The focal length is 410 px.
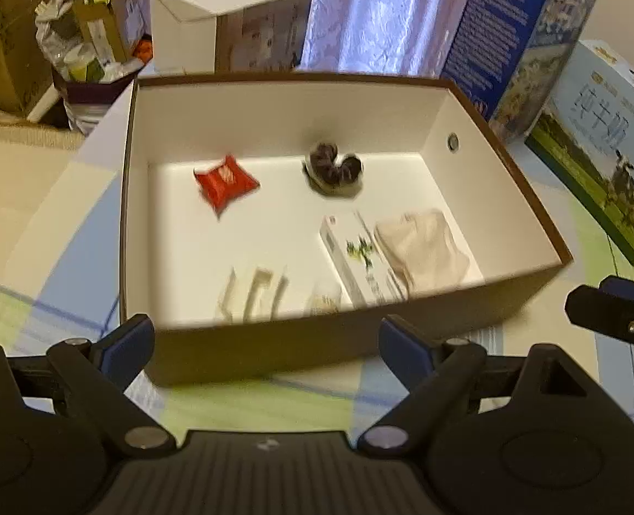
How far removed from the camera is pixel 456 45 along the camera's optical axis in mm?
440

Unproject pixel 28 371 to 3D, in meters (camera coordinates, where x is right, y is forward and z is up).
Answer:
(-0.067, 0.077, -0.029)

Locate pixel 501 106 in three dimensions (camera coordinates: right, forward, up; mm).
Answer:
(235, 450, 181)

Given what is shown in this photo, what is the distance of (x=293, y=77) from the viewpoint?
377mm

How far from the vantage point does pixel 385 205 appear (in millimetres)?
459

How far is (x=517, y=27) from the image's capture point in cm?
35.9

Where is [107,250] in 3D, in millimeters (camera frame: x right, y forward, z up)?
(-199, 357, 5)

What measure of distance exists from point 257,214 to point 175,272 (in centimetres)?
10.5

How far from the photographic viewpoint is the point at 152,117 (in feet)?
1.213

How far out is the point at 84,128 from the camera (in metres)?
0.951

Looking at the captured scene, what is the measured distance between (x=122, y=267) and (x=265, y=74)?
24.1 cm

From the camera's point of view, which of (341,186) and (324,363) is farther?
(341,186)

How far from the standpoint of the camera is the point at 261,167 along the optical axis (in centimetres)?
45.3

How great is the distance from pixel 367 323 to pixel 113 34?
3.135 ft

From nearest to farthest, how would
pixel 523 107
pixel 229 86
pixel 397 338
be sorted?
pixel 397 338
pixel 229 86
pixel 523 107

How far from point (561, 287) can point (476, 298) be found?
240mm

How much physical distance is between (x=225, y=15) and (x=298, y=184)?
21.4 centimetres

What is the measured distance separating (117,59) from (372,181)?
0.801 meters

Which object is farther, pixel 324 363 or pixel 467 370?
pixel 324 363

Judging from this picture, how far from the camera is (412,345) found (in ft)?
0.388

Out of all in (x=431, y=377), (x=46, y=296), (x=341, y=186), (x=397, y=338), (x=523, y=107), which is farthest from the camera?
(x=523, y=107)

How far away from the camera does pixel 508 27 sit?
367 mm

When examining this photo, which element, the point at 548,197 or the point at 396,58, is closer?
the point at 548,197
